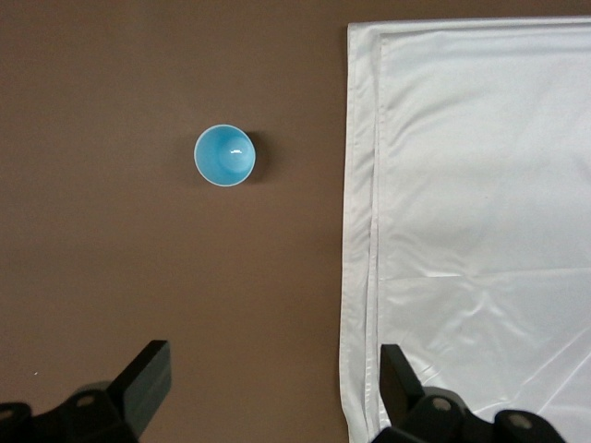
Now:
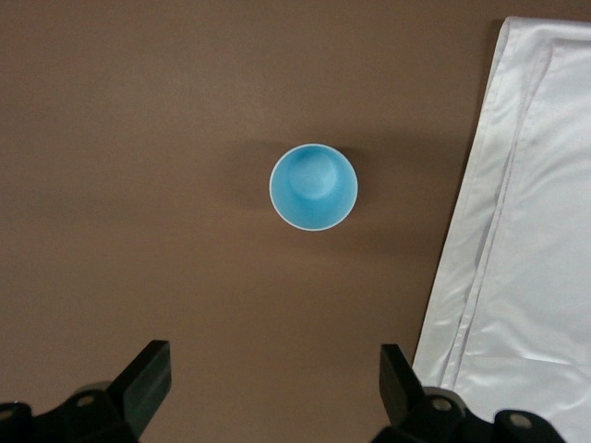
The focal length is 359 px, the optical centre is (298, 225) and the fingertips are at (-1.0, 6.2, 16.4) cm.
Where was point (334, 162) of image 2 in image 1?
[248, 142]
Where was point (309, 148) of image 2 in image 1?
[223, 129]
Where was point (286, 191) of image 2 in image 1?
[216, 167]
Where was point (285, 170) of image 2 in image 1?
[213, 152]
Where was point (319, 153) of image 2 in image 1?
[236, 137]
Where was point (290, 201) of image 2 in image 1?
[218, 173]
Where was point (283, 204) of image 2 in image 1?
[209, 172]
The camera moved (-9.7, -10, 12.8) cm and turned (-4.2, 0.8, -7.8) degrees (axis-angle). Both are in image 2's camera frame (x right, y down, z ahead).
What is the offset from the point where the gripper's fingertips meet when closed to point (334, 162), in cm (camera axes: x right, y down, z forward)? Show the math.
In image 1: (248, 142)
Lens distortion: small
With the camera's turn undone = (248, 142) rotated by (4.2, -0.8, 7.8) degrees = (256, 107)
Shift in x = 256 − 334 = -78 px
Pixels from centre = 256 − 298 = -42 px
Depth = (focal length × move right − pixels from centre × move ahead) ÷ shift = (359 × (-9.7) − (-42) × 12.8) ÷ (-78) = (-3482.3 − (-537.6)) ÷ (-78) = -2944.7 ÷ (-78) = 37.8 cm
Right of the camera = (x − centre x) × depth ÷ focal length = (334 − 298) × 37.8 ÷ 359 = 3.8 cm
Down from the camera = (y − centre y) × depth ÷ focal length = (162 − 225) × 37.8 ÷ 359 = -6.6 cm
Offset = (right, down, depth) − fingertips = (3.8, -6.6, 37.8) − (-1.0, 6.2, 16.4) = (4.8, -12.8, 21.4) cm
Between the fingers? no
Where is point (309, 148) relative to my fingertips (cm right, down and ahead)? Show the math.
In image 1: (223, 129)
Lens distortion: small
With the camera's turn undone = (223, 129) rotated by (4.2, -0.8, 7.8) degrees = (232, 90)
Shift in x = 232 − 309 = -77 px
Pixels from centre = 232 − 298 = -66 px
Depth = (focal length × move right − pixels from centre × move ahead) ÷ shift = (359 × (-9.7) − (-66) × 12.8) ÷ (-77) = (-3482.3 − (-844.8)) ÷ (-77) = -2637.5 ÷ (-77) = 34.3 cm
Right of the camera = (x − centre x) × depth ÷ focal length = (309 − 298) × 34.3 ÷ 359 = 1.1 cm
Down from the camera = (y − centre y) × depth ÷ focal length = (148 − 225) × 34.3 ÷ 359 = -7.4 cm
Offset = (right, down, depth) − fingertips = (1.1, -7.4, 34.3) − (-1.0, 6.2, 16.4) = (2.1, -13.6, 17.9) cm
Between the fingers? no
